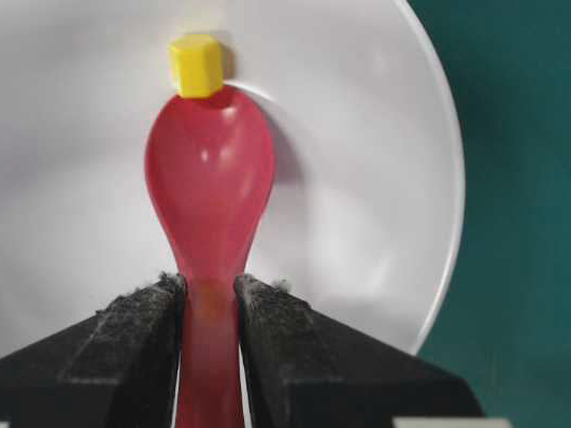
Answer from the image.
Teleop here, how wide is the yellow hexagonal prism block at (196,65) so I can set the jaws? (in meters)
0.016 m
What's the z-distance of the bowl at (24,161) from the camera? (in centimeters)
22.0 cm
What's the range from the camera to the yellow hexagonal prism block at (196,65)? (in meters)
0.197 m
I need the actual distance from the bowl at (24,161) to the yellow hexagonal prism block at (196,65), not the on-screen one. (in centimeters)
6.4 cm
